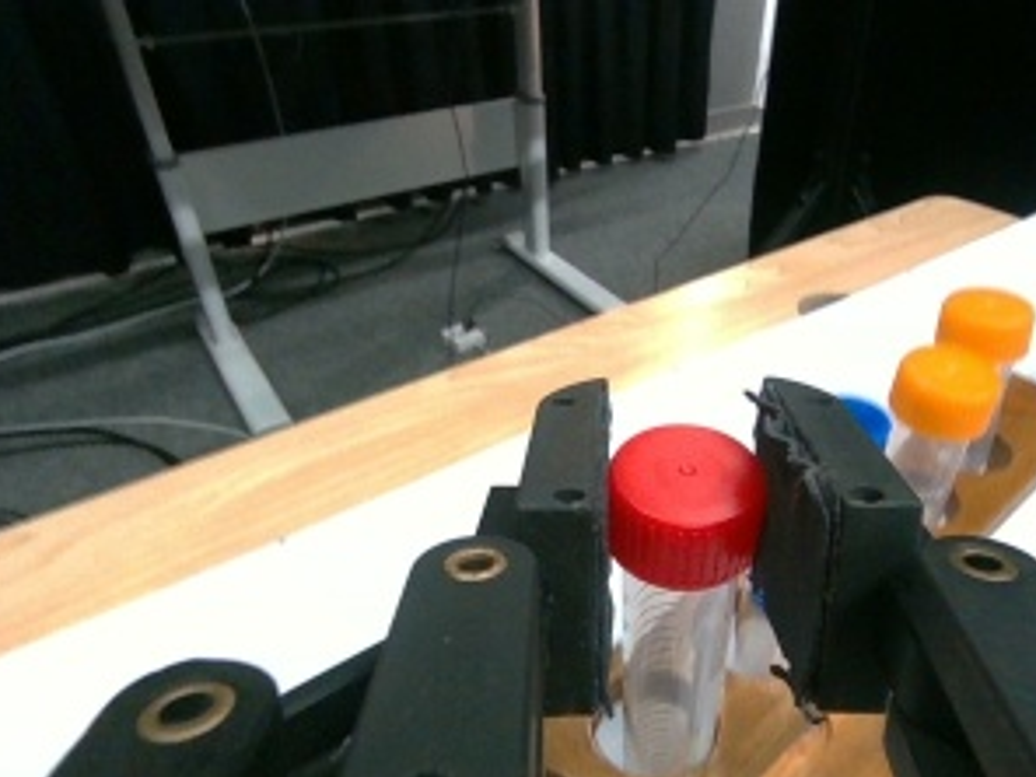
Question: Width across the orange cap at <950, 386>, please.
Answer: 0.019 m

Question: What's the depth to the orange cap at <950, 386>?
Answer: 0.154 m

